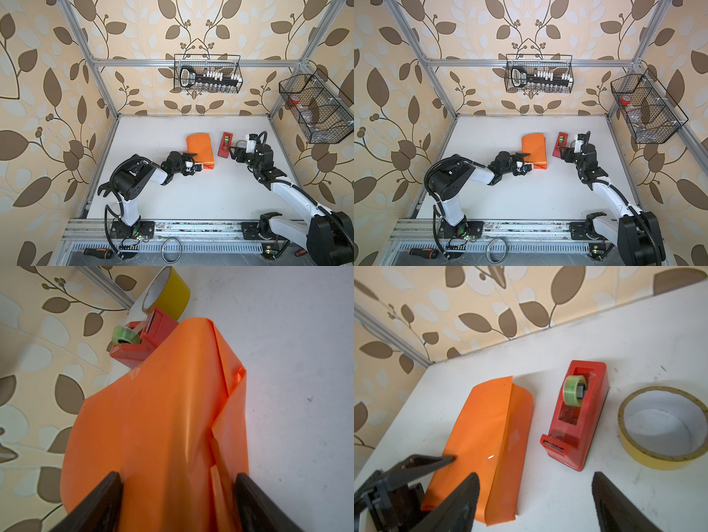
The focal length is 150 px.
Compute the lateral displacement of the paper @ (163,403) from the center of the fingertips. No need to be exact.
Answer: left by 0.01 m
How far in the gripper's pointing direction does the yellow tape roll @ (169,290) lie beyond the fingertips?
A. 0.24 m
B. 0.17 m
Answer: A
How far in the gripper's pointing direction does the paper @ (163,403) lie beyond the fingertips? No need to be exact.
Answer: 0.02 m
Is the yellow tape roll @ (169,290) left or right of the robot hand?
A. left
B. right
Answer: A
